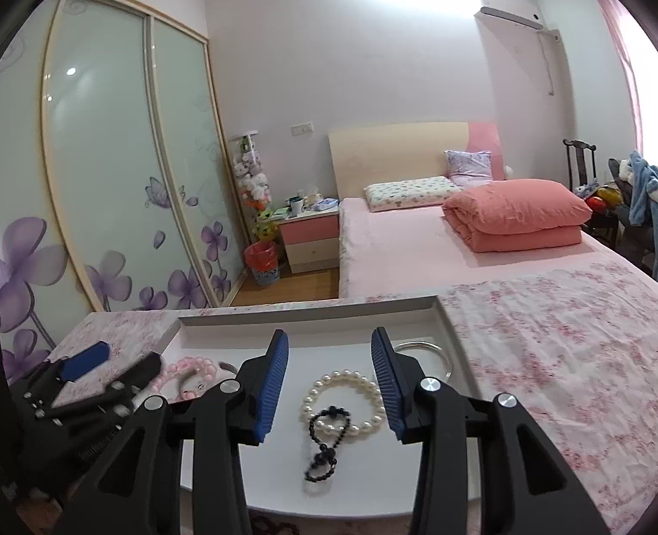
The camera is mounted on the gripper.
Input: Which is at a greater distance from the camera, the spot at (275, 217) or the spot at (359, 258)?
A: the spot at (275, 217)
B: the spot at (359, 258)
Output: A
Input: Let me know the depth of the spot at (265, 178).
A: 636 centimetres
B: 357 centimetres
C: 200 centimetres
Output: C
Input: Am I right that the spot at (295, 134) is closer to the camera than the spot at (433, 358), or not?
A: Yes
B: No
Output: B
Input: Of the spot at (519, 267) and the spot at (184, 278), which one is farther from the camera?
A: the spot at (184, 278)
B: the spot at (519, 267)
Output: A
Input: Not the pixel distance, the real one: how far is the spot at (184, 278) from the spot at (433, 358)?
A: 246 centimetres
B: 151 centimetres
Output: B
